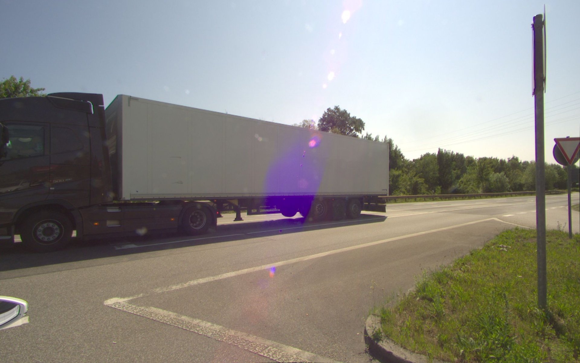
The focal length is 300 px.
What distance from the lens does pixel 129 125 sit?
834cm

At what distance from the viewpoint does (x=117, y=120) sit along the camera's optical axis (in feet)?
27.7

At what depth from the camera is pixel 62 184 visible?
289 inches

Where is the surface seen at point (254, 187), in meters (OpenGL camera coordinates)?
(-1.34, -0.03, -11.08)

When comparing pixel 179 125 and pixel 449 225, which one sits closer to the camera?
pixel 179 125

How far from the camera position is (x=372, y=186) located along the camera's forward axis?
52.3 ft

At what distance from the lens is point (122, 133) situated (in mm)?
8279

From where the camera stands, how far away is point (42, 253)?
6953mm

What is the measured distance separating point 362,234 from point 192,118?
670 cm

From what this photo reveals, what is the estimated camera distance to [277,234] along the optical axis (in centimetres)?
1009

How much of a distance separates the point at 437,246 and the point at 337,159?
7.05 meters

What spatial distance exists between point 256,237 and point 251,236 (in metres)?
0.20

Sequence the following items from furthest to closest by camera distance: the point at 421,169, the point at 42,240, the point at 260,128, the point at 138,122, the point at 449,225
the point at 421,169, the point at 449,225, the point at 260,128, the point at 138,122, the point at 42,240

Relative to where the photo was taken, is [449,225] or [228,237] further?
[449,225]

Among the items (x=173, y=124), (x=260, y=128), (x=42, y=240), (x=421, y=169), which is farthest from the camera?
(x=421, y=169)

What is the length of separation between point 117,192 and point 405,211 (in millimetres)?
17010

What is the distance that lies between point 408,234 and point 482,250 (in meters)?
3.34

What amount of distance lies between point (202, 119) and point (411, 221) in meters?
10.2

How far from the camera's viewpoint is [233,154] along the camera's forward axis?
10503 millimetres

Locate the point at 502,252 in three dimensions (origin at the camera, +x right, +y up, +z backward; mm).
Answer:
(4648, -1381, -6511)

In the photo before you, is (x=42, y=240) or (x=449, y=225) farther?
(x=449, y=225)

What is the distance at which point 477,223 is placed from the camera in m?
13.2

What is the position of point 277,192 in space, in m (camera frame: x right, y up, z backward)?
(-0.53, -0.22, -11.72)
